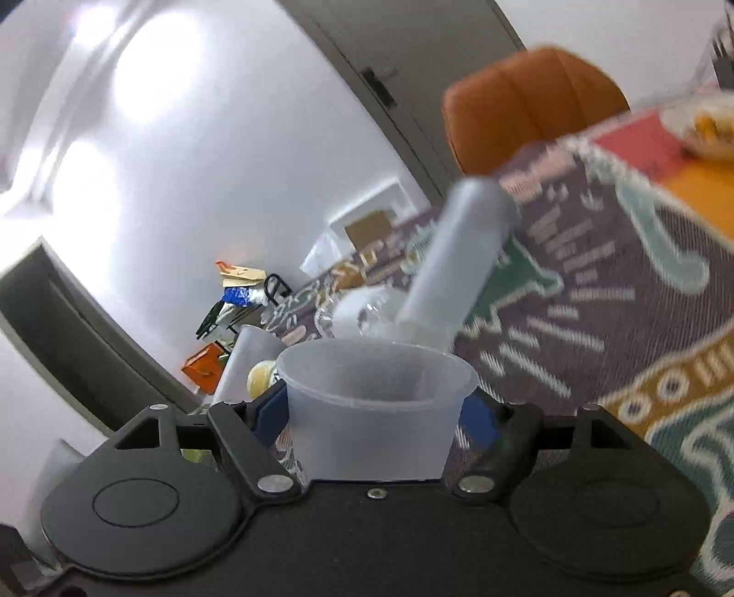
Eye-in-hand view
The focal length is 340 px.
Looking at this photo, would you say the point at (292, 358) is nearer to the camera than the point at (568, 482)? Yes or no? No
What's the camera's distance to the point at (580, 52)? 0.839m
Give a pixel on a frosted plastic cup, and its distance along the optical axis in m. (374, 413), 0.110m
